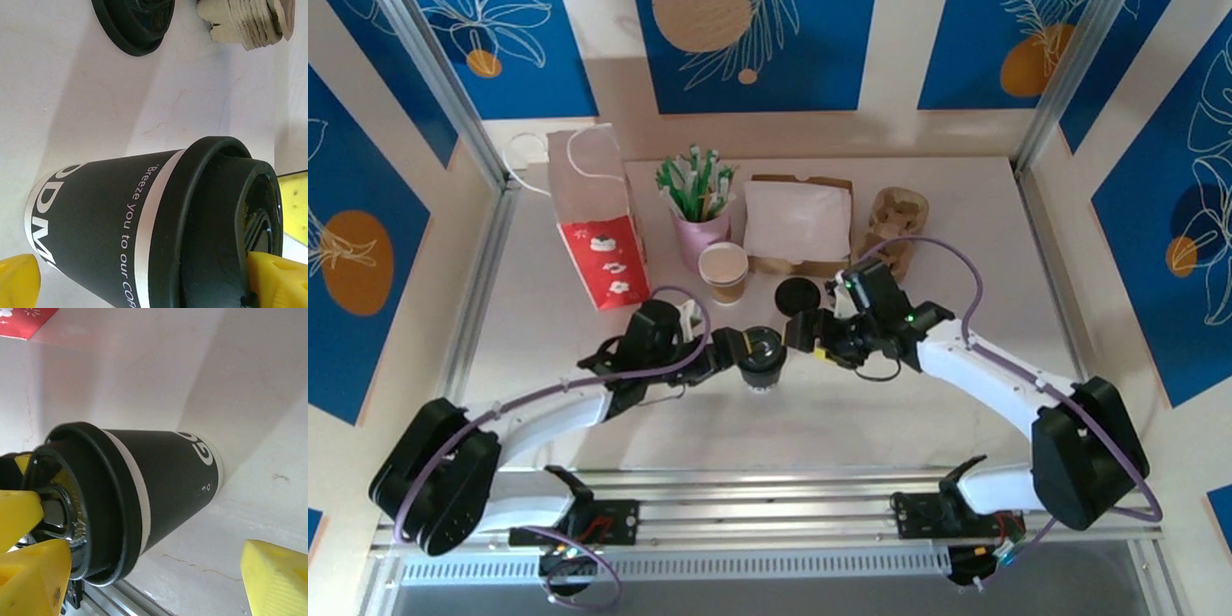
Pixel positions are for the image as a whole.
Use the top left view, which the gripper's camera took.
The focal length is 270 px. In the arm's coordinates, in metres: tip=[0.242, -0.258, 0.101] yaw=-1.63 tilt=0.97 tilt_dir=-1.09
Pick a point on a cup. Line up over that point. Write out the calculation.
Cup: pixel (141, 229)
Spot straight below the gripper: (138, 267)
Gap right in the picture ≈ -0.004 m
Gap up in the picture ≈ 0.015 m
Picture right, in the arm's axes = (cos(yaw), sin(yaw)) = (cos(-1.63), sin(-1.63)) = (-0.059, -0.998)
Picture up, in the arm's axes = (-sin(yaw), cos(yaw)) = (0.998, -0.059)
Move = gap right · picture right + gap up · picture up = -0.004 · (-0.059, -0.998) + 0.015 · (0.998, -0.059) = (0.015, 0.003) m
Goal = tip + move = (0.242, -0.258) + (0.015, 0.003) = (0.257, -0.255) m
Length of the move = √(0.015² + 0.003²) = 0.015 m
Lined up before the move (within 0.02 m)? 0.015 < 0.02, so yes
